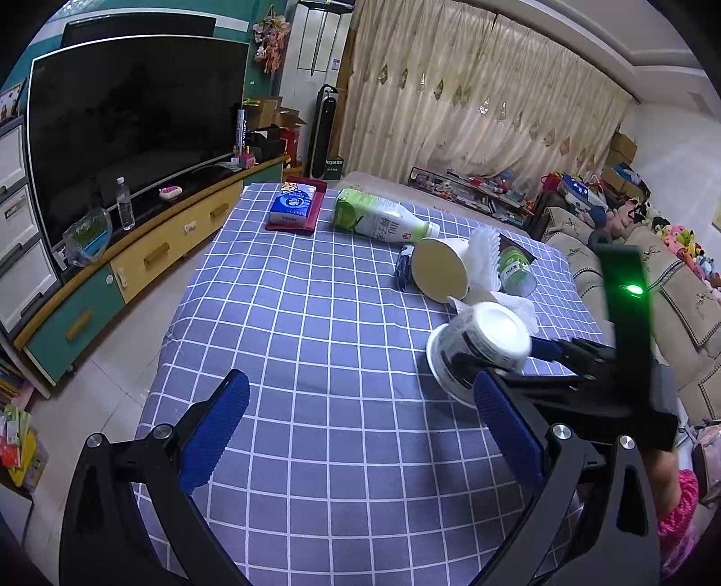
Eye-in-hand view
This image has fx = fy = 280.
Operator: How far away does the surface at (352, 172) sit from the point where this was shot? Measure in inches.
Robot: 96.0 in.
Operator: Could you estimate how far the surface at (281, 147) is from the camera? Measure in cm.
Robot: 183.0 cm.
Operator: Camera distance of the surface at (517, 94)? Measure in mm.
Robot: 1806 mm.
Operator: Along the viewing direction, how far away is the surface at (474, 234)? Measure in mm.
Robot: 270 mm.
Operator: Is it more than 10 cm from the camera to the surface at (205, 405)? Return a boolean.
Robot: False
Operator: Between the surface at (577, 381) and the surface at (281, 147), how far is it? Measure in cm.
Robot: 219.8 cm.
